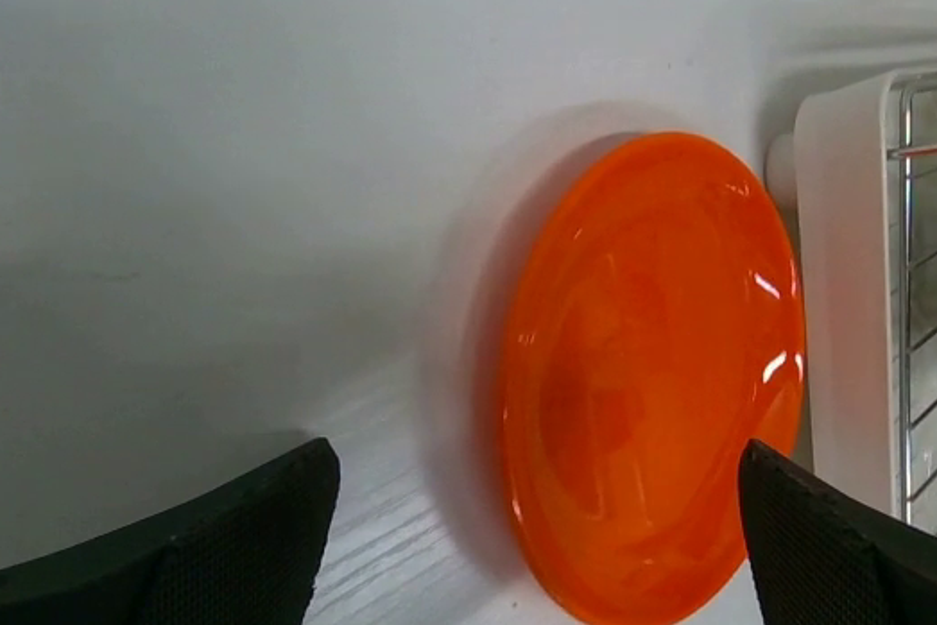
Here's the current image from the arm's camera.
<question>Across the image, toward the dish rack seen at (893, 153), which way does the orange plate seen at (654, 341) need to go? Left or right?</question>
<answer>right</answer>
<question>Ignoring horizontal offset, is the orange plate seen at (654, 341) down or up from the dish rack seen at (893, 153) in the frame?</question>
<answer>down</answer>
